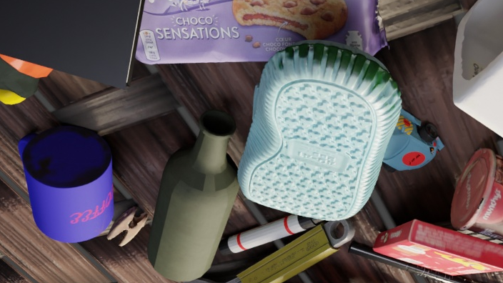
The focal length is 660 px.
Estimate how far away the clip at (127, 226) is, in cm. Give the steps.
Edges: (138, 206), (108, 240)
True span across the view ≈ 5.0 cm
Apparent span = √((138 − 108)² + (240 − 206)²) = 45 px
Depth = focal length × true span / apparent span = 660 × 5.0 / 45 = 73.3 cm
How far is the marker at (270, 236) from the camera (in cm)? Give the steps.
Edges: (220, 252), (316, 219)
True span across the view ≈ 10.5 cm
Apparent span = √((316 − 220)² + (252 − 219)²) = 102 px
Depth = focal length × true span / apparent span = 660 × 10.5 / 102 = 67.9 cm
